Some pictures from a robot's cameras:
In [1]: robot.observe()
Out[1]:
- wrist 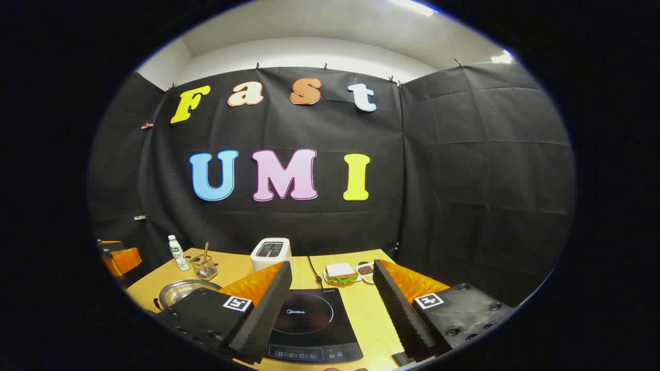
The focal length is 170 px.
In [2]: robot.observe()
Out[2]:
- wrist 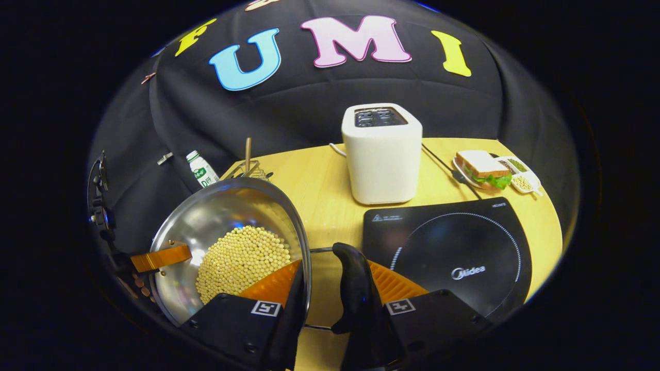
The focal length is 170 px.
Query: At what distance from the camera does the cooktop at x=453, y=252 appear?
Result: That's 14.7 cm.
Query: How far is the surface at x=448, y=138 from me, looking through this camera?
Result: Roughly 43.6 cm from the viewpoint.
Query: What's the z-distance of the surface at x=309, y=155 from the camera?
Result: The depth is 52.9 cm.
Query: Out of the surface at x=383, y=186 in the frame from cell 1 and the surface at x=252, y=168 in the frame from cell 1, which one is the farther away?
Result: I think the surface at x=383, y=186 in the frame from cell 1.
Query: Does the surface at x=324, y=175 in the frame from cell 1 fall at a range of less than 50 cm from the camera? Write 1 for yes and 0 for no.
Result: 0
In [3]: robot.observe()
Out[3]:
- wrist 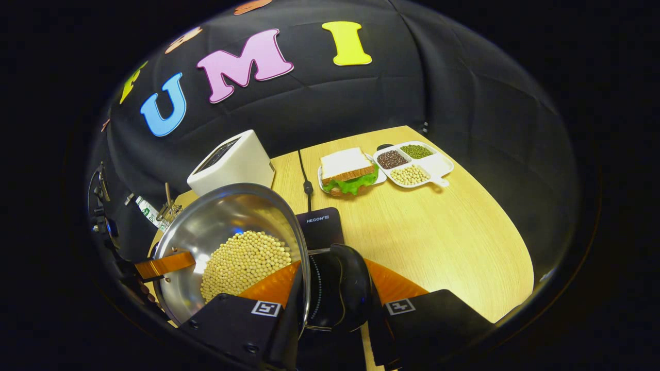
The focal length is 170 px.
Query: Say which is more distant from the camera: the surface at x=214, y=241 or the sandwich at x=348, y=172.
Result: That would be the sandwich at x=348, y=172.
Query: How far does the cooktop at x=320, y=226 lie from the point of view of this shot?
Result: About 21.5 cm from the camera.
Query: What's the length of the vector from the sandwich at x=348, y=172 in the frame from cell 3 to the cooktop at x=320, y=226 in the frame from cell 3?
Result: My estimate is 12.6 cm.
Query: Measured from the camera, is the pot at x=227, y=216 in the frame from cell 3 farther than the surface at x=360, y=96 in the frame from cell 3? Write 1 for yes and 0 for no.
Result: 0
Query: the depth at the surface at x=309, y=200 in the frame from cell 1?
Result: Its depth is about 91.3 cm.
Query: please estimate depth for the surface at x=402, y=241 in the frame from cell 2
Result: 18.7 cm or so.
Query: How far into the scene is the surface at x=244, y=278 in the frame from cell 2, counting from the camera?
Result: Maybe 15.3 cm.
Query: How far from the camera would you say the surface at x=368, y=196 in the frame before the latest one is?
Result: It's about 29.2 cm away.
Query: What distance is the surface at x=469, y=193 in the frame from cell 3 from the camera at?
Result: About 22.4 cm.
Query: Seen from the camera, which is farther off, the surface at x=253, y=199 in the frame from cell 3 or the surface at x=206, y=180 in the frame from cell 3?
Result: The surface at x=206, y=180 in the frame from cell 3.
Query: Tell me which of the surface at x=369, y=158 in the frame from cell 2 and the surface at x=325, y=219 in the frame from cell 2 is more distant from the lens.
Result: The farther one is the surface at x=325, y=219 in the frame from cell 2.
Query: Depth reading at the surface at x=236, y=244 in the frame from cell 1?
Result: Close to 81.4 cm.
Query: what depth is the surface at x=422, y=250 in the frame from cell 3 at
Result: Approximately 18.8 cm.
